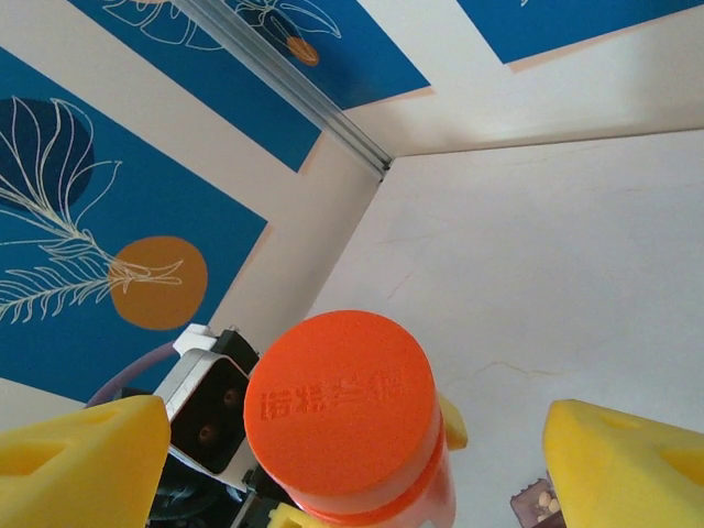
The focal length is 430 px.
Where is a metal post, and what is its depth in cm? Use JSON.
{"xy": [298, 83], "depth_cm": 77.4}
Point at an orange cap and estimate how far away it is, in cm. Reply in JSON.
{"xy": [339, 406], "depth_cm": 10.2}
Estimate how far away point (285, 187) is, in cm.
81.8
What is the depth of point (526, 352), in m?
0.444
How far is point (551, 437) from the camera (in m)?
0.091
